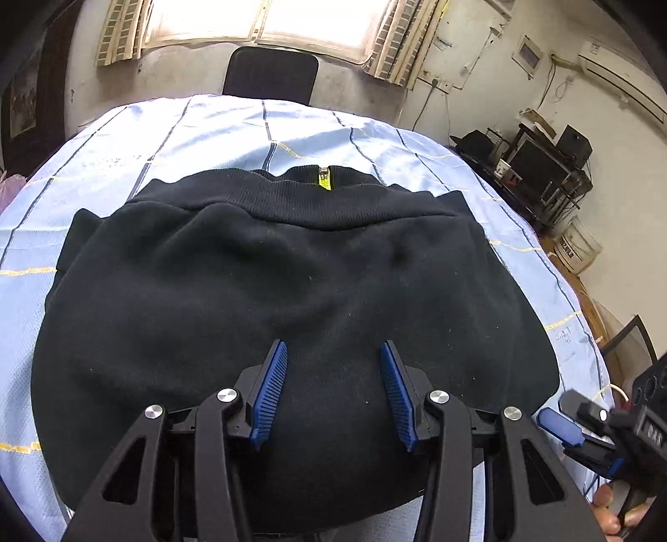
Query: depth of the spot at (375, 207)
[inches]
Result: 6.9
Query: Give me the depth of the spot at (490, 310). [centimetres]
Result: 14.8
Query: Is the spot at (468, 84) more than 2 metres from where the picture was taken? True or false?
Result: False
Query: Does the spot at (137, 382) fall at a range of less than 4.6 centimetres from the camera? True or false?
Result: False
